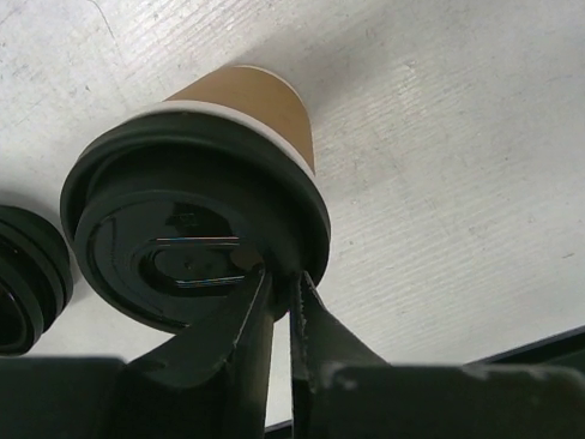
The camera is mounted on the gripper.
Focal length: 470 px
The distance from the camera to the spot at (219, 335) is 0.091 meters.
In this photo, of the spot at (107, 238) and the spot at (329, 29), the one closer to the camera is the spot at (107, 238).
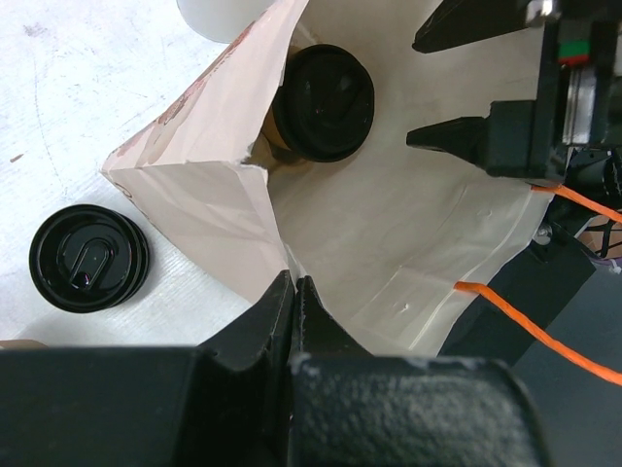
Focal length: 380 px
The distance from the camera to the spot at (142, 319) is 0.360 meters.
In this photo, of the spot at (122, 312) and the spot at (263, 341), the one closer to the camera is the spot at (263, 341).
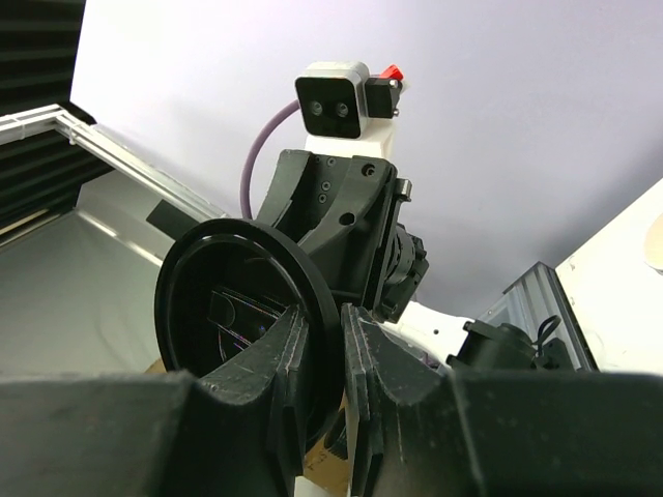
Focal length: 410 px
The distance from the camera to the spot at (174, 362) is 0.167 meters.
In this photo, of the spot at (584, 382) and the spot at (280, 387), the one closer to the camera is the spot at (584, 382).
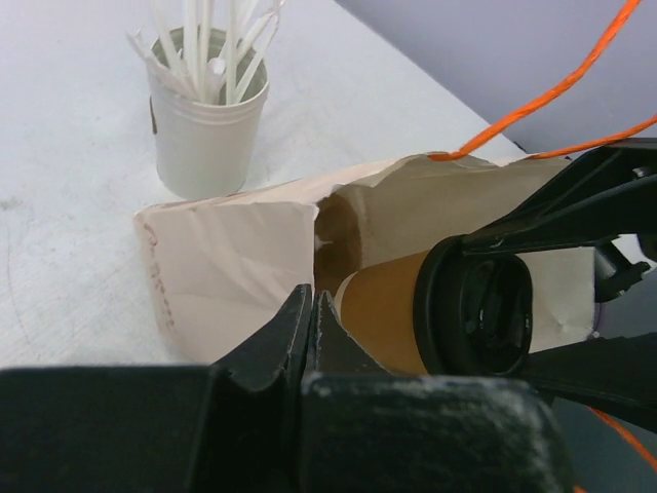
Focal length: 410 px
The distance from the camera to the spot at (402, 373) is 0.219 meters.
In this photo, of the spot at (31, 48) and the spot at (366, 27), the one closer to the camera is the spot at (31, 48).
